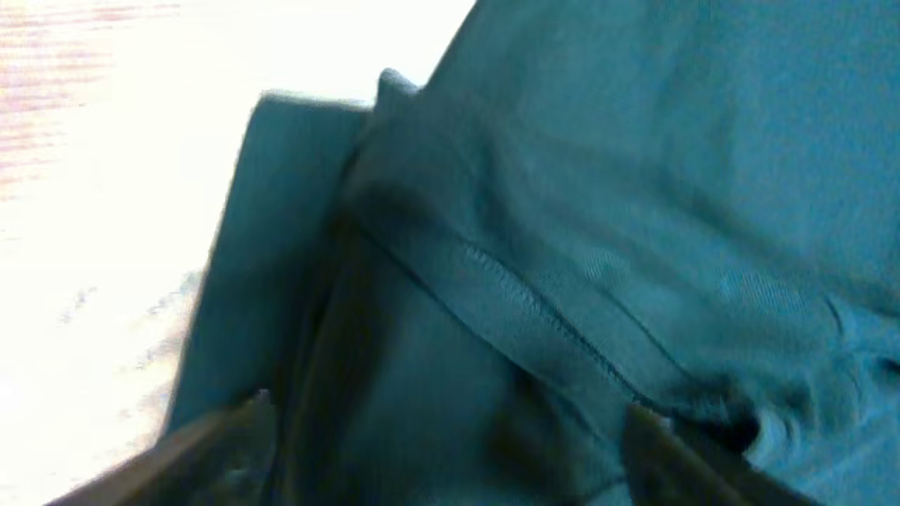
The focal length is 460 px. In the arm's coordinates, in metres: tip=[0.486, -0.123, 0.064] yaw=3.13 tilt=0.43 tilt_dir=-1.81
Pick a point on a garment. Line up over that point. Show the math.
Garment: at (608, 236)
Where the gripper would land: (429, 347)
Error right in the picture ≈ 0.062 m
Error up in the picture ≈ 0.038 m
Picture right, in the arm's axes = (cos(yaw), sin(yaw)) = (cos(3.13), sin(3.13)) = (-1.000, 0.012)
Picture up, in the arm's axes = (-sin(yaw), cos(yaw)) = (-0.012, -1.000)
Move = error right × picture right + error up × picture up = 0.062 × (-1.000, 0.012) + 0.038 × (-0.012, -1.000) = (-0.062, -0.037) m
Goal = tip + move = (0.486, -0.123) + (-0.062, -0.037) = (0.424, -0.160) m
Length of the move = √((-0.062)² + (-0.037)²) = 0.072 m
Lined up before the move (within 0.02 m)? 0.072 ≥ 0.02, so no
